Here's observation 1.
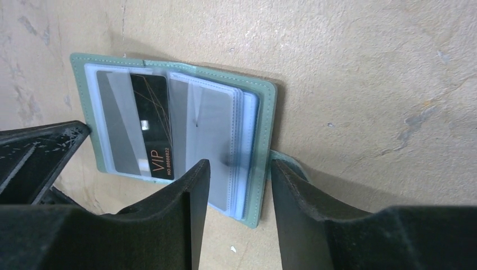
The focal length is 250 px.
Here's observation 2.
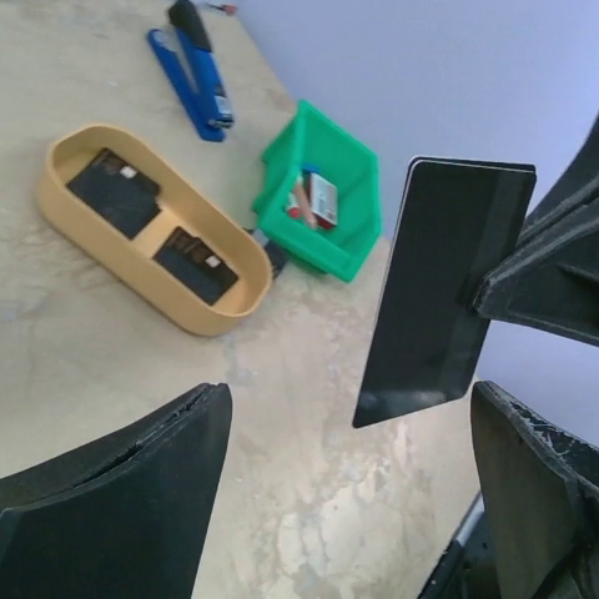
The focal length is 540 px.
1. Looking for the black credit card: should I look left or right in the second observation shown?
Right
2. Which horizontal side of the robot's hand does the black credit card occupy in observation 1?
Left
